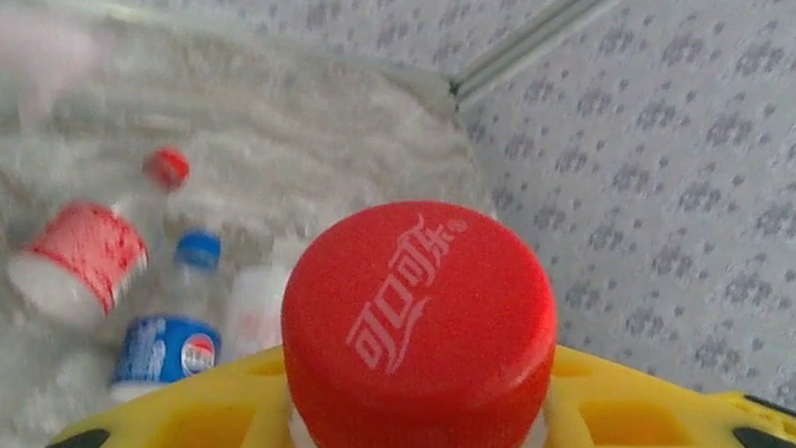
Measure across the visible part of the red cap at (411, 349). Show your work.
Real span ≈ 2.9 cm
Edges: (284, 349), (553, 349)
Apparent span = 553 - 284 = 269 px
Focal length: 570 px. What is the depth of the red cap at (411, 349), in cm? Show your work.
Depth = focal length · real span / apparent span = 570 · 2.9 / 269 = 6.1 cm
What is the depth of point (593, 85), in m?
0.78
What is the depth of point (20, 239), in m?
0.36
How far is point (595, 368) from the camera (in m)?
0.08
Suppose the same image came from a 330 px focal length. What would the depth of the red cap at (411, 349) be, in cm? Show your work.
Depth = focal length · real span / apparent span = 330 · 2.9 / 269 = 3.6 cm
